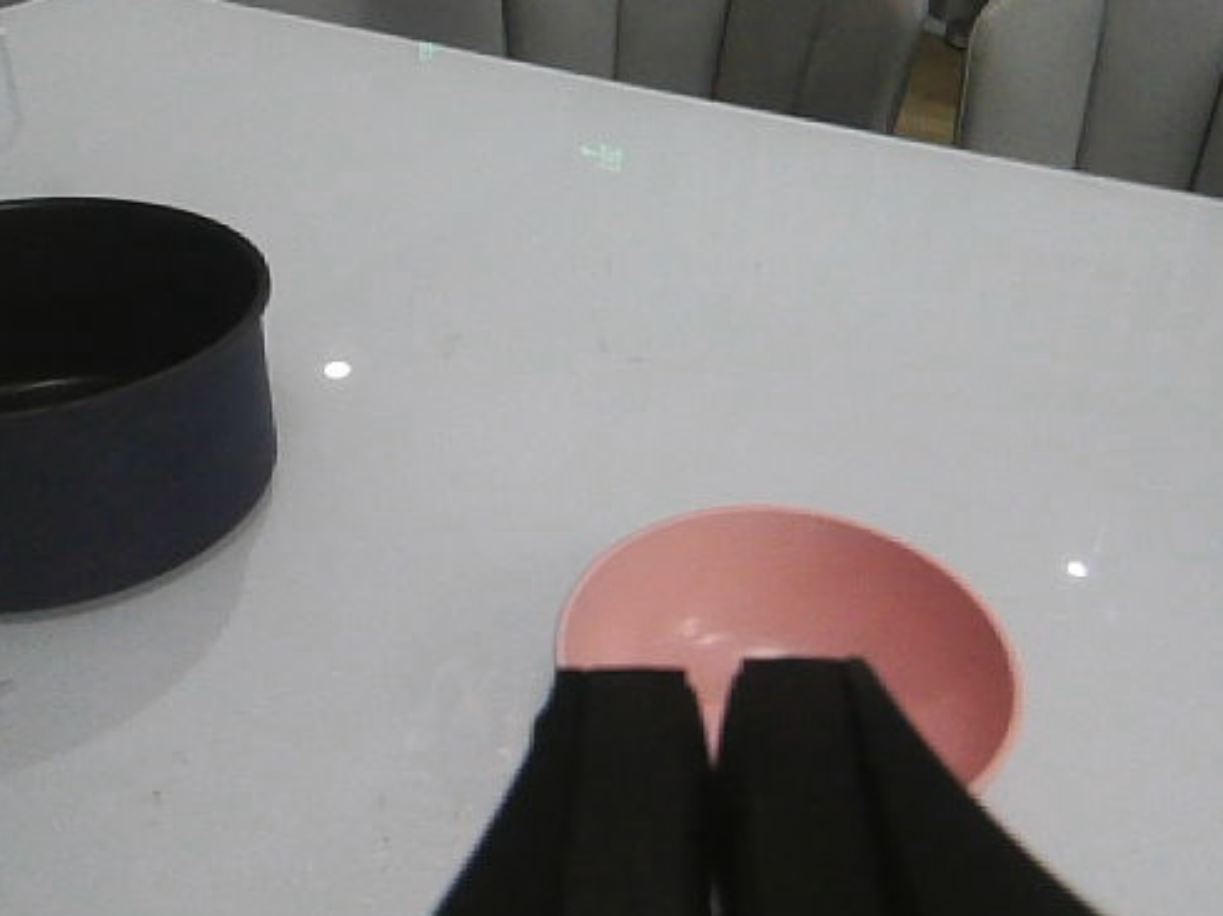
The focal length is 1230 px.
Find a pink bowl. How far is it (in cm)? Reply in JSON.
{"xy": [705, 590], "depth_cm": 40.7}
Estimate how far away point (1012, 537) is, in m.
0.500
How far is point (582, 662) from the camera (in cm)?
36.3
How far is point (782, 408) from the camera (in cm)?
57.1
